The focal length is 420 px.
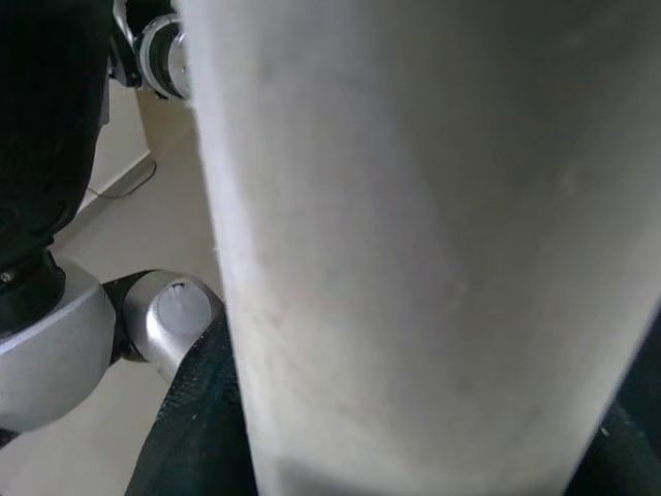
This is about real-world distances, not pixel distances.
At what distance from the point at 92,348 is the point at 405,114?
0.312 metres

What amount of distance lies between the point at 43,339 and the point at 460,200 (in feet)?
0.946

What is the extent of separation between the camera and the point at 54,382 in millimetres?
267

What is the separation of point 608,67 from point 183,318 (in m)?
0.331

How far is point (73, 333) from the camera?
270 millimetres

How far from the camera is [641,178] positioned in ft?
0.141

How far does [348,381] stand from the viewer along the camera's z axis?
0.181 ft

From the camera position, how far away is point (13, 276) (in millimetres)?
234

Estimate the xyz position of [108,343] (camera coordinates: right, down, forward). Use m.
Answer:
(-0.161, 0.073, 0.303)

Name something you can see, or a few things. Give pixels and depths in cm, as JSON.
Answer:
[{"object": "leg", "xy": [434, 238], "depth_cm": 4.5}]

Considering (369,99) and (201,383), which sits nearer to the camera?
(369,99)

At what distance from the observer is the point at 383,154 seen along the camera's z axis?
42 millimetres

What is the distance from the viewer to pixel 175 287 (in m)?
0.334

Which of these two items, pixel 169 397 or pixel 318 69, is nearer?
pixel 318 69

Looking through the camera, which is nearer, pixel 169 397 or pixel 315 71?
pixel 315 71

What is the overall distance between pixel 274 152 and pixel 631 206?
38 millimetres

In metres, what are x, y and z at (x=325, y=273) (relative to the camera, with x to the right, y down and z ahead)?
(-0.001, 0.004, 0.050)

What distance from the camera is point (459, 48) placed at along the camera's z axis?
0.038 metres
